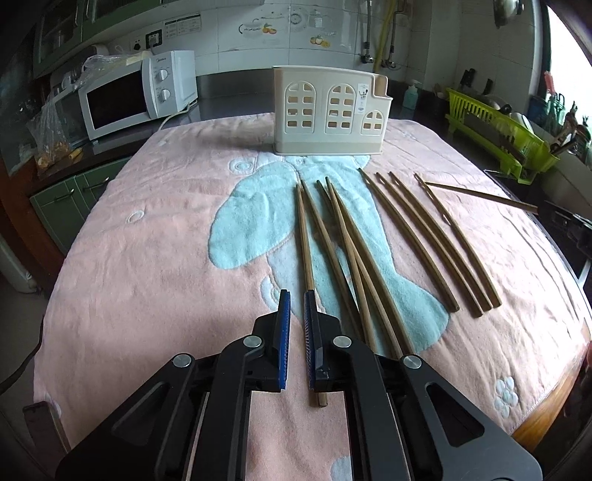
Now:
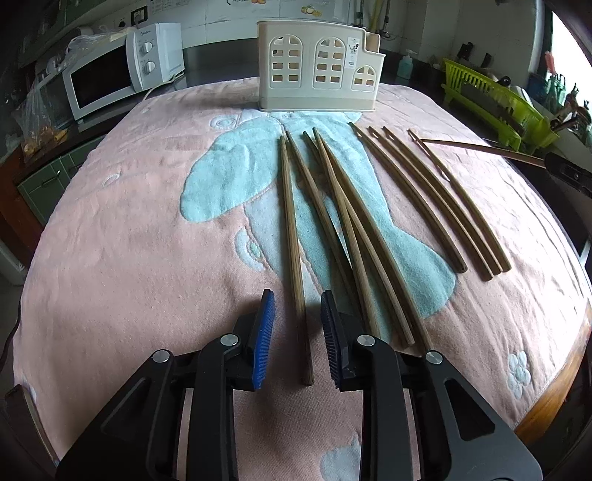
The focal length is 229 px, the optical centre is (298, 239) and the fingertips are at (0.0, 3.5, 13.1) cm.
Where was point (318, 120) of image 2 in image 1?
[329, 166]
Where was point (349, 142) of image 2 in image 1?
[358, 191]
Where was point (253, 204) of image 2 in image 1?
[275, 254]
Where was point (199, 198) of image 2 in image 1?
[226, 246]
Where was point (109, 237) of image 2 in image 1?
[140, 275]
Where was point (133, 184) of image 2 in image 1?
[160, 225]
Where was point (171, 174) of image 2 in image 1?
[197, 219]
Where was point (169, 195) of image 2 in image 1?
[197, 240]
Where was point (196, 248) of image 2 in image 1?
[227, 294]
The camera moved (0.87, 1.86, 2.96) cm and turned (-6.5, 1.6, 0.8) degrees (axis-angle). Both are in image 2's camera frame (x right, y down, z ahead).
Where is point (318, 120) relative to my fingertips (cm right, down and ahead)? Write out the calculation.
Same point in image 1: (329, 166)
Lens distortion: too large to triangulate
Depth by eye ~ 28.1 cm
Right of the camera ~ 2.7 cm
Down from the camera ~ -16.2 cm
Offset = (right, down, depth) - fingertips = (2.7, -16.2, 28.1) - (0.0, 3.5, 13.1) = (2.7, -19.7, 15.0) cm
Would closing now pinch that exact spot? no
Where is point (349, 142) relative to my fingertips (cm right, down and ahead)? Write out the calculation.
Same point in image 1: (358, 191)
Lens distortion: too large to triangulate
Depth by eye ~ 24.7 cm
Right of the camera ~ 6.0 cm
Down from the camera ~ -11.3 cm
Offset = (right, down, depth) - fingertips = (6.0, -11.3, 24.7) - (0.0, 3.5, 13.1) = (6.0, -14.8, 11.6) cm
Would closing now pinch that exact spot? no
